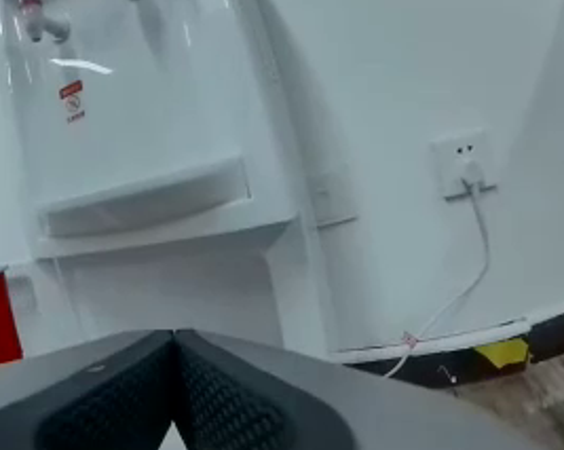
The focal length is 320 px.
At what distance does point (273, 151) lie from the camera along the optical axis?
240 millimetres

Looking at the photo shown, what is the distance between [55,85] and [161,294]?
33.7 centimetres

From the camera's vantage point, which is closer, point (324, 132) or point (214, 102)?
point (214, 102)

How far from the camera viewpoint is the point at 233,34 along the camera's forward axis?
0.225 metres

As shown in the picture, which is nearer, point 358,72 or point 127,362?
point 127,362

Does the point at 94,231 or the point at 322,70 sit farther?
the point at 322,70

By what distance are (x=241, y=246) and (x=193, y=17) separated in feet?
0.705

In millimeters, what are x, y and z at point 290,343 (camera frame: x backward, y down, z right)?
(-312, 113, 11)

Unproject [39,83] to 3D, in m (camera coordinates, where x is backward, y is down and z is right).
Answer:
(-0.269, -0.160, -0.271)

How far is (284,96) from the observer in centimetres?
48.9

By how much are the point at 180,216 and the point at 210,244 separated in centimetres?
5.0

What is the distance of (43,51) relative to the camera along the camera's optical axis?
0.264 metres

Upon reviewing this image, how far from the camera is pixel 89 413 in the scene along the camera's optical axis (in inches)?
2.40

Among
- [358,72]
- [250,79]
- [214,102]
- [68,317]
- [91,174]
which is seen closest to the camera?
[250,79]

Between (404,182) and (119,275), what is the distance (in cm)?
42.8

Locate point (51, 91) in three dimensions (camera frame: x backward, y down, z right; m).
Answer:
(-0.273, -0.147, -0.252)

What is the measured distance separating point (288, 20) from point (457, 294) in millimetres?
515

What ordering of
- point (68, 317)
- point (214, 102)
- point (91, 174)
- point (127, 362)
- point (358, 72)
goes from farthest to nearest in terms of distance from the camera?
point (358, 72), point (68, 317), point (91, 174), point (214, 102), point (127, 362)

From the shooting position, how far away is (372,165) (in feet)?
1.637

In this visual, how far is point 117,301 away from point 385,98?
1.577 feet

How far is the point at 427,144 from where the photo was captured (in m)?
0.484

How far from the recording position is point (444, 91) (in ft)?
1.527

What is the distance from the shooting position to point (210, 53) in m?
0.238
